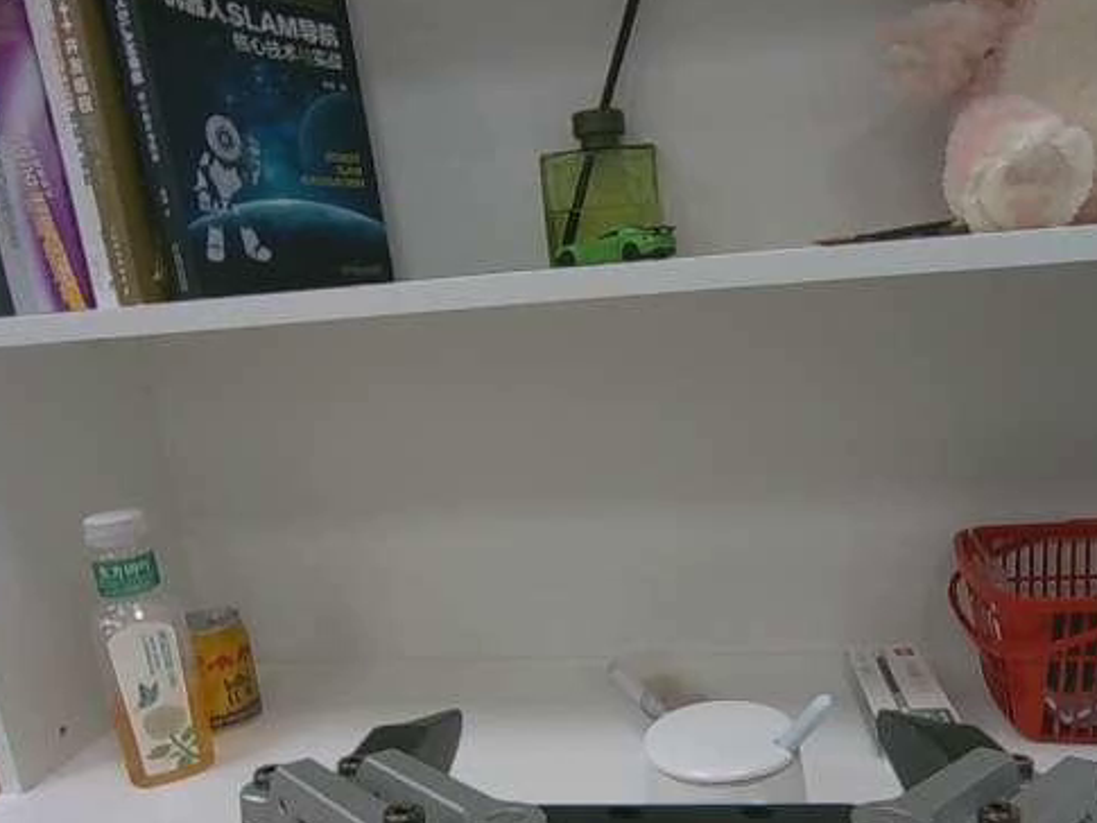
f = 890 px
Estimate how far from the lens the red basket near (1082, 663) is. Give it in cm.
57.3

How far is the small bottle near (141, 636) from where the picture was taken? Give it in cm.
61.7

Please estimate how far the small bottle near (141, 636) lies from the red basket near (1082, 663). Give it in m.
0.637

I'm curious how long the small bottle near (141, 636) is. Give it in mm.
199

